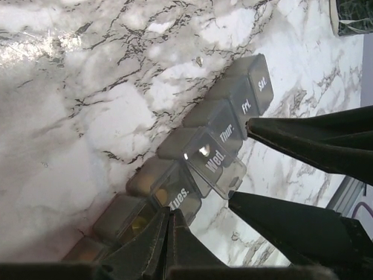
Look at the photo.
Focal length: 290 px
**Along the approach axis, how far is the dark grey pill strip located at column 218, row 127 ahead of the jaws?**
6.0 centimeters

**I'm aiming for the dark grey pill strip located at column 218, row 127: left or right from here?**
right

